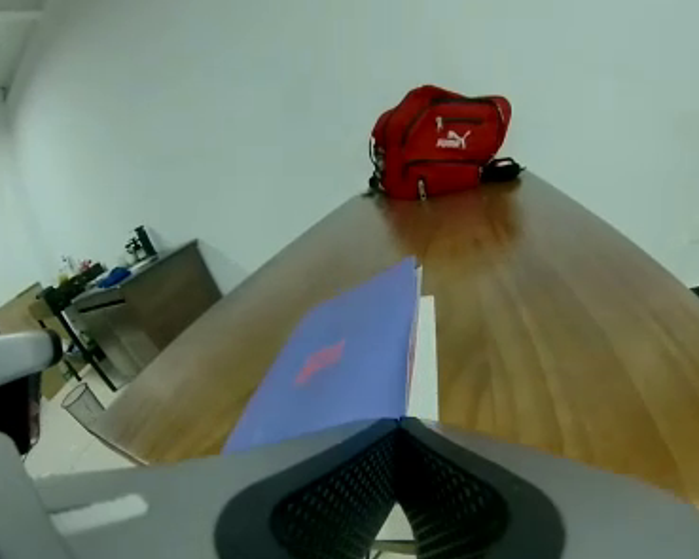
Relative to the camera, the white page at (425, 347) sits at a depth of 0.220 m.
The surface at (427, 59) has a depth from the camera of 0.746 m.
The surface at (512, 285) appears at a camera distance of 0.248 m.
From the lens, the surface at (474, 332) is about 0.213 m away.
Relative to the camera, the surface at (663, 249) sits at a depth of 0.693 m.
From the viewpoint of this photo, the surface at (294, 190) is 1.110 m away.
Weighing the surface at (201, 306) against the surface at (434, 309) for camera distance, the nearer is the surface at (434, 309).
From the surface at (294, 190) to the white page at (425, 347) it is 1.016 m.
